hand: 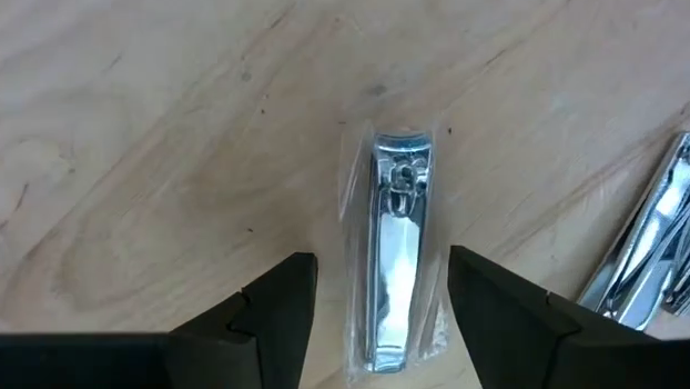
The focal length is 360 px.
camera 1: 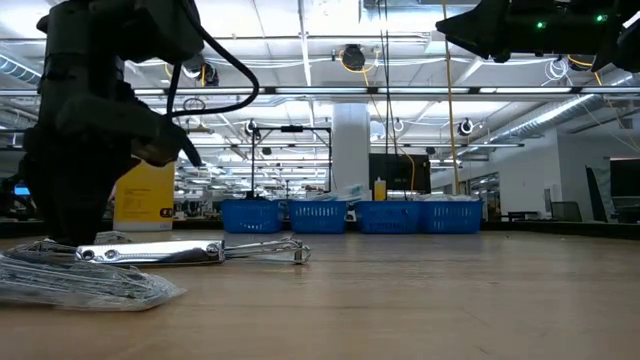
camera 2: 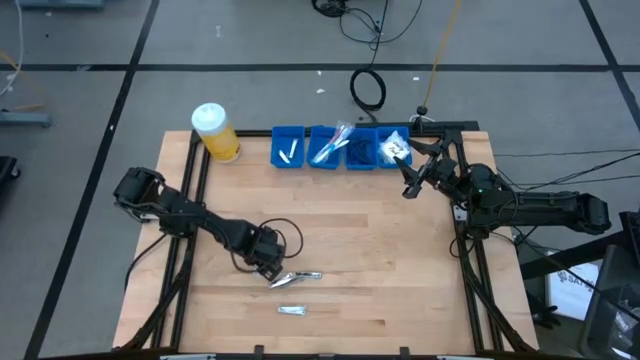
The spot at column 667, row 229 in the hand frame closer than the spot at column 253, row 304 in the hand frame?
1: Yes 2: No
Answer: 2: No
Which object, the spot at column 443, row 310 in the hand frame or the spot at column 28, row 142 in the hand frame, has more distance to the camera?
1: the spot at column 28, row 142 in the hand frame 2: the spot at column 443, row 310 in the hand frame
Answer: 2: the spot at column 443, row 310 in the hand frame
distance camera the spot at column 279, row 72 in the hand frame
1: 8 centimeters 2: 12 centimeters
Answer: 1: 8 centimeters
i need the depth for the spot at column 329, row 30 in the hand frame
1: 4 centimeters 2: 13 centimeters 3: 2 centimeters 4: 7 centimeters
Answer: 4: 7 centimeters
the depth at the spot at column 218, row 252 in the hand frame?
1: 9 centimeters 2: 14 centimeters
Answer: 1: 9 centimeters
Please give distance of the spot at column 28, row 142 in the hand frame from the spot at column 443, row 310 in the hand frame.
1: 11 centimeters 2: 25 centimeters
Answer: 1: 11 centimeters
